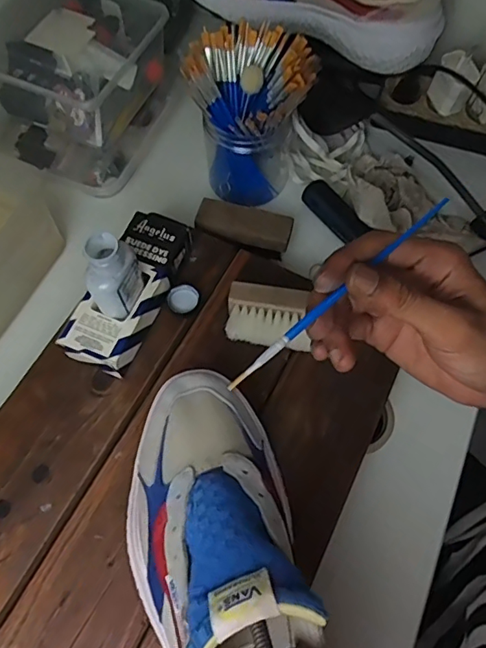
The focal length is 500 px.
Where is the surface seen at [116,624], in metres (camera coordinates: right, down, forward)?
(-0.090, 0.214, 0.353)

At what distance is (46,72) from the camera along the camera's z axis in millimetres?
491

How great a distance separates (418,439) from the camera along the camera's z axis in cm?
53.7

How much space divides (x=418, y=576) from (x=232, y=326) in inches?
11.32

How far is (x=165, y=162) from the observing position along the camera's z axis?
0.580m

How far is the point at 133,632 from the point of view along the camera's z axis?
35.1 centimetres

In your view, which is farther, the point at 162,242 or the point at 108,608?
the point at 162,242

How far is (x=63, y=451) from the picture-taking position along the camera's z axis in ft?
1.310

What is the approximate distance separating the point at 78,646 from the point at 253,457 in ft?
0.596

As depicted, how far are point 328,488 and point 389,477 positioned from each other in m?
0.178

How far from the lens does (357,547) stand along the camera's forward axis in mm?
496

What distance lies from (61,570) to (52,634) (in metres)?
0.041

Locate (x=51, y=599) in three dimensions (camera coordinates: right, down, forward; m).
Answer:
(-0.138, 0.198, 0.357)

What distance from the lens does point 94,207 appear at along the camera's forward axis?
0.539m

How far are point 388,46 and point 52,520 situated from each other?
0.538 m

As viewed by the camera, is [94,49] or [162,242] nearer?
[162,242]

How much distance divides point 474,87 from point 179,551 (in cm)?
51.9

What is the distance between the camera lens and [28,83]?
0.477 metres

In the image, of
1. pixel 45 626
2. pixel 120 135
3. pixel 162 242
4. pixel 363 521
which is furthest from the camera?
pixel 120 135

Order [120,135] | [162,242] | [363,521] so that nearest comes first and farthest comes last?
[162,242] < [363,521] < [120,135]

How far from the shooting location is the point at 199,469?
322 millimetres

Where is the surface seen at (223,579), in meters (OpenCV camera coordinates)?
(-0.010, 0.130, 0.253)

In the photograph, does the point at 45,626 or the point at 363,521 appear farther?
the point at 363,521
